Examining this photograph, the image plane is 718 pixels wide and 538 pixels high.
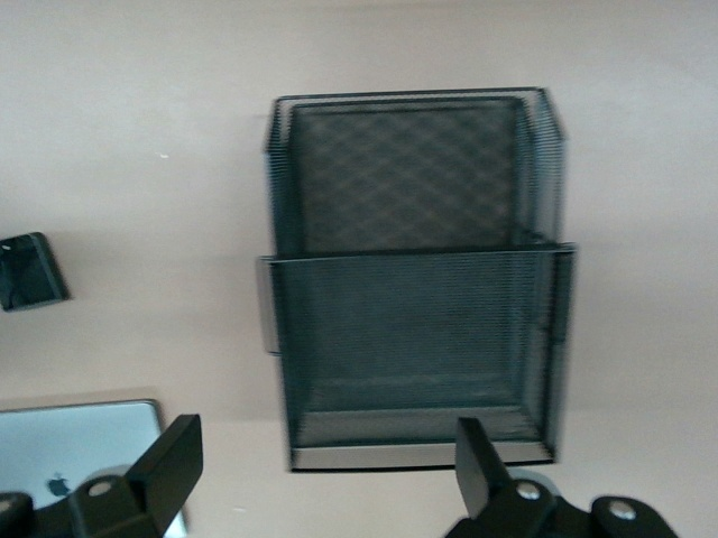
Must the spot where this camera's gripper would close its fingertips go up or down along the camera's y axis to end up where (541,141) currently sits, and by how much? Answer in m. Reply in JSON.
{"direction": "up", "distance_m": 0.178}

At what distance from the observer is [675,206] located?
1.576 ft

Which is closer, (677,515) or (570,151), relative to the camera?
(570,151)

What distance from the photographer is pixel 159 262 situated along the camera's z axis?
505mm

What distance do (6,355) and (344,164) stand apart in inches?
19.14

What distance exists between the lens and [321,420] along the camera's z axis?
1.479 ft

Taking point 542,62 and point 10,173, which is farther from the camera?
point 10,173

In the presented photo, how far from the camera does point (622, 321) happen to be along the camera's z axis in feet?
1.69

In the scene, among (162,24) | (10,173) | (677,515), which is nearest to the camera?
(162,24)

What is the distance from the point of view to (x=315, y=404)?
49.0cm

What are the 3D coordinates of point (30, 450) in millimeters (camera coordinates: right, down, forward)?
(-435, 236, 565)

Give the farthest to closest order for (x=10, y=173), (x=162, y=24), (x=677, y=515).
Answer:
(x=677, y=515) → (x=10, y=173) → (x=162, y=24)

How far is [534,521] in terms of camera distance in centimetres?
9.4

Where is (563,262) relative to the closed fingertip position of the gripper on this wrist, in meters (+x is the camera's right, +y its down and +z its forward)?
(0.179, -0.066, 0.196)

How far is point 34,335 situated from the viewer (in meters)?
0.53

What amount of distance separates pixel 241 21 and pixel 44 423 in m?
0.55

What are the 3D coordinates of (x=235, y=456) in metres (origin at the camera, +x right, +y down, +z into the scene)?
(-0.167, 0.245, 0.569)

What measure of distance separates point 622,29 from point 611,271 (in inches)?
10.07

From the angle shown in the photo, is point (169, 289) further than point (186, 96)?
Yes

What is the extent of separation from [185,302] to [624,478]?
1.996 ft

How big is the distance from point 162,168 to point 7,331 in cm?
29.1

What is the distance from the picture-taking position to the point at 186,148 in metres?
0.47

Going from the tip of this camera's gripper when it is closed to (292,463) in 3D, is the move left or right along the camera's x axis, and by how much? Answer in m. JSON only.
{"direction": "left", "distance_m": 0.053}

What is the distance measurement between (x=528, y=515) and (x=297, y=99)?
39.0 cm

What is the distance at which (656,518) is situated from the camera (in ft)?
0.31

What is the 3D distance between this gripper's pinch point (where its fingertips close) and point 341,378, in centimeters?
37.8

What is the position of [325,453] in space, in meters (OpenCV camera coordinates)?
(-0.034, 0.173, 0.410)
